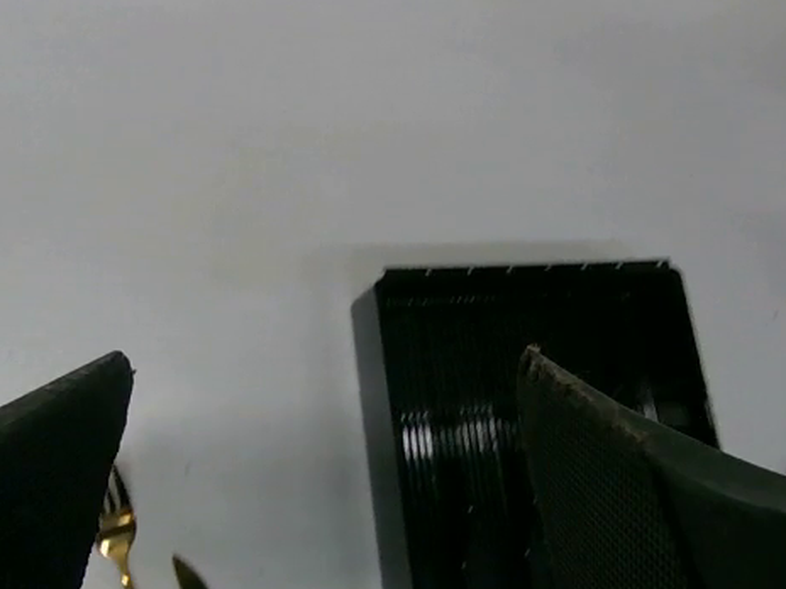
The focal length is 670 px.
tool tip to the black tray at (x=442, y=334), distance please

It's 0.279 m.

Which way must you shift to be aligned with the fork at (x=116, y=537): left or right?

Pretty sure it's left.

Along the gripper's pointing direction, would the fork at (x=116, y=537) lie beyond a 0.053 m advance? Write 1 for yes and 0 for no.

0

